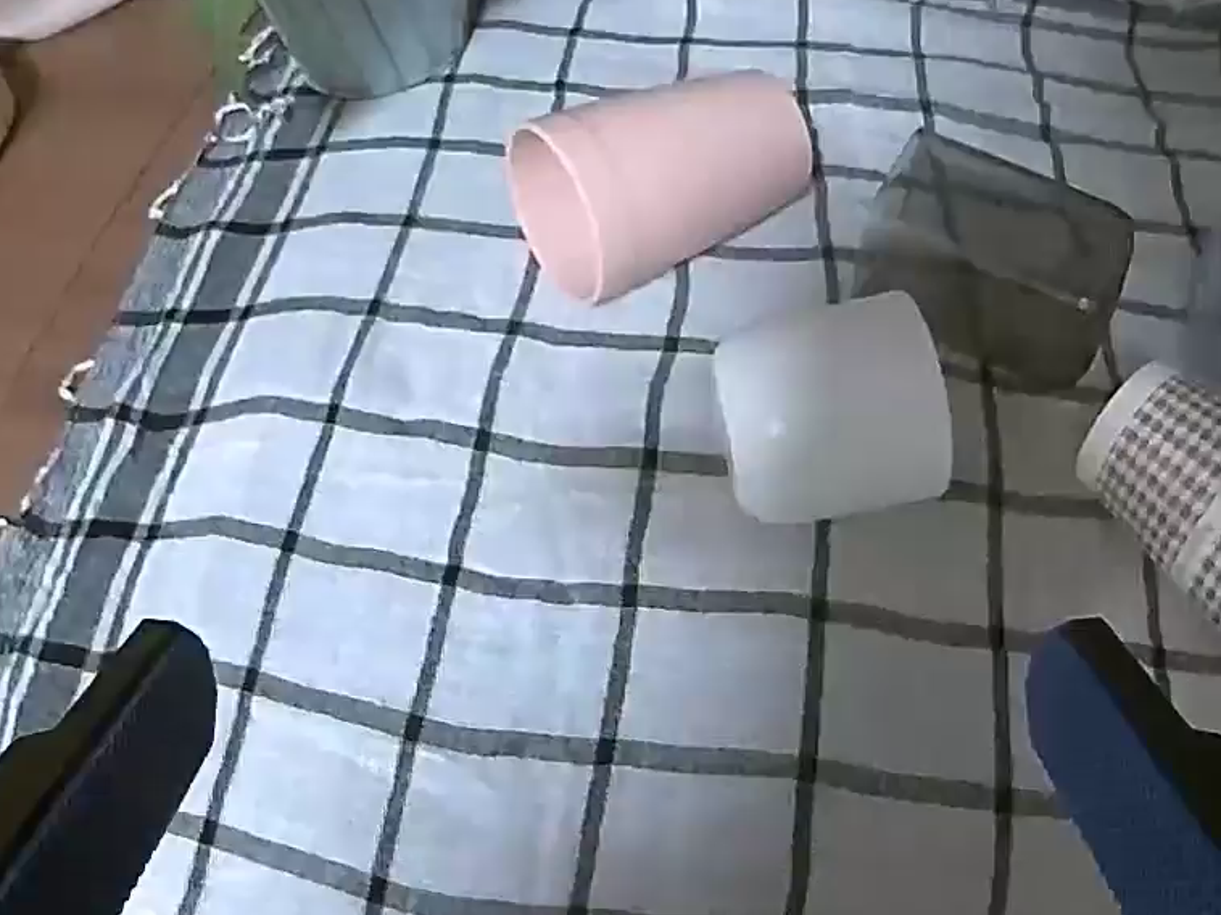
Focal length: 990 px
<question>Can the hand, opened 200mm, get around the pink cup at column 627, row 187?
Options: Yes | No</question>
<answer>Yes</answer>
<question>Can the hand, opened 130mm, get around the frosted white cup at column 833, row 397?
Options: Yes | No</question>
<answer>Yes</answer>
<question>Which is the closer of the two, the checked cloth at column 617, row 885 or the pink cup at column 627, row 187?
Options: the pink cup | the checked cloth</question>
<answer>the checked cloth</answer>
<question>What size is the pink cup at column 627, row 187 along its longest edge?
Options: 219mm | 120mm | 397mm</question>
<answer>120mm</answer>
